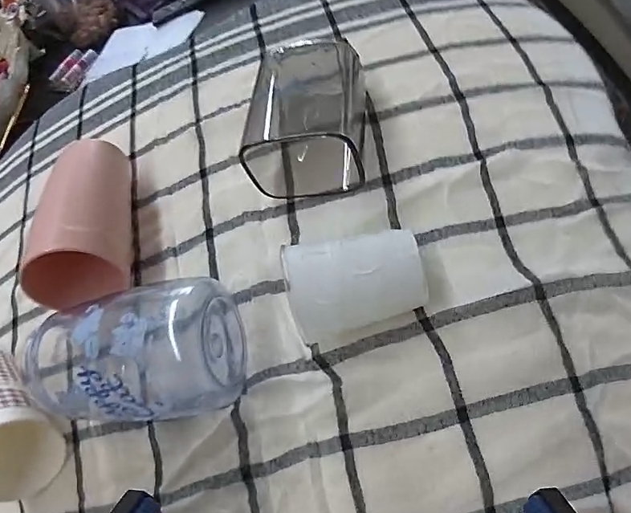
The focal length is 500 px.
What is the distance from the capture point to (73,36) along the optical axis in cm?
68.0

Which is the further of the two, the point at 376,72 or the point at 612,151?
the point at 376,72

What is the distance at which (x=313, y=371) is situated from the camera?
0.25m

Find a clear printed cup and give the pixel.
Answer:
[150, 356]

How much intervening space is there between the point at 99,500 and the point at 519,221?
297 millimetres

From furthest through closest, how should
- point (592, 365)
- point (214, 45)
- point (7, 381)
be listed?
1. point (214, 45)
2. point (7, 381)
3. point (592, 365)

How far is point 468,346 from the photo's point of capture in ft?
0.78

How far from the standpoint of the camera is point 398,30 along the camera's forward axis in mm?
363

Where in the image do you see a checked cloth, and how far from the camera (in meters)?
(415, 452), 0.220 meters

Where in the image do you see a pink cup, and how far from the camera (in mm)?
(82, 227), 270 mm

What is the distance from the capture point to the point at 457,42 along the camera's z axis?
13.43 inches

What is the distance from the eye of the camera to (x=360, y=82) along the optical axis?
329 mm

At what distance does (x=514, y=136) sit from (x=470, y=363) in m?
0.15

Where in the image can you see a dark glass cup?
(307, 123)

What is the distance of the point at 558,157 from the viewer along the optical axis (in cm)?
27.5

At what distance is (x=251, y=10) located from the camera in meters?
0.43

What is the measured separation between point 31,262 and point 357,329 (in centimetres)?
19.7

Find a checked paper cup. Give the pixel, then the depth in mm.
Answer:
(6, 420), 228 mm

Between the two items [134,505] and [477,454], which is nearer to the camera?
[134,505]

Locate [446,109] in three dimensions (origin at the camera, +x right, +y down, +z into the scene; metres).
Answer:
(0.085, -0.101, 0.313)

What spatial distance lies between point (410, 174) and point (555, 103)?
11.6cm

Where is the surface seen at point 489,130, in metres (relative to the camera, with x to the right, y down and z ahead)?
(0.108, -0.084, 0.297)
